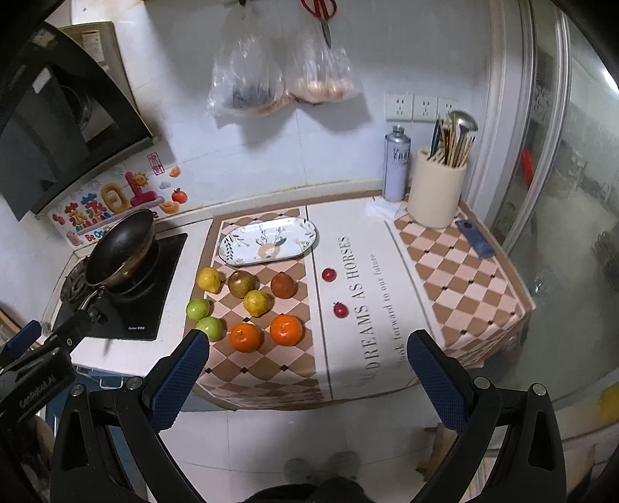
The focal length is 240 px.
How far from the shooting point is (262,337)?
1.586 ft

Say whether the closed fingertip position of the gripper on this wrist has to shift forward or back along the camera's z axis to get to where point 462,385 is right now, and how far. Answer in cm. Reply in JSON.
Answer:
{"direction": "back", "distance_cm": 6.7}

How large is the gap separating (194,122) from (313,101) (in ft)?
1.123

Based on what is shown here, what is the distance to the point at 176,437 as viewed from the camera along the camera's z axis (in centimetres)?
92.3

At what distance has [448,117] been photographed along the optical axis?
1.505 feet

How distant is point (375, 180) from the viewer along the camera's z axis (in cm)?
75.5

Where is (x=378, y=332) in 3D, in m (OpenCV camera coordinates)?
(0.145, 0.141, 0.458)

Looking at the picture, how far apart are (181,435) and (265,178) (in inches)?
54.26

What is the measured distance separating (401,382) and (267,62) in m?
0.851

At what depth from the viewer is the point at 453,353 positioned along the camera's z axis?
437 mm

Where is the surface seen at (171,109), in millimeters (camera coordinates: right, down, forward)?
(-389, -437, 492)

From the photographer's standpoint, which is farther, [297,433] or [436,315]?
[297,433]

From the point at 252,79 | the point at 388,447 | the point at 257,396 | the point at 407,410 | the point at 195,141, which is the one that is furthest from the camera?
the point at 407,410

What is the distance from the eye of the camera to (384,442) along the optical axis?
85.0 centimetres

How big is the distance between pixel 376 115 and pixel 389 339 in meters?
0.604

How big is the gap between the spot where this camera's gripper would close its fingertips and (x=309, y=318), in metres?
0.381

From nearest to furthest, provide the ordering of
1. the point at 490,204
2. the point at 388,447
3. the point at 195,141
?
the point at 195,141 → the point at 490,204 → the point at 388,447

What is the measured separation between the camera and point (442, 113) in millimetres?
559

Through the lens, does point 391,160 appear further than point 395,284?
Yes

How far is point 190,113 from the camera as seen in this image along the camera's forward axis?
51.8cm

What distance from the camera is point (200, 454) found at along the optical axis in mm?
867

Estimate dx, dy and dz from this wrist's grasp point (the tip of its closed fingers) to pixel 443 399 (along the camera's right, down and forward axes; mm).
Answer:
(50, 15, -61)

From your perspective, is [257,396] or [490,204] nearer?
[257,396]

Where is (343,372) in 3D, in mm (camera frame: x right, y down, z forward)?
(69, 211, 423)

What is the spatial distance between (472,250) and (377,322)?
365mm

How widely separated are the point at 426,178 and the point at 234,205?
1.996 feet

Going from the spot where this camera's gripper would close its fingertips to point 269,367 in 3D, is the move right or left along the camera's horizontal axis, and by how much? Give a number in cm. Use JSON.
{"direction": "left", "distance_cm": 7.7}
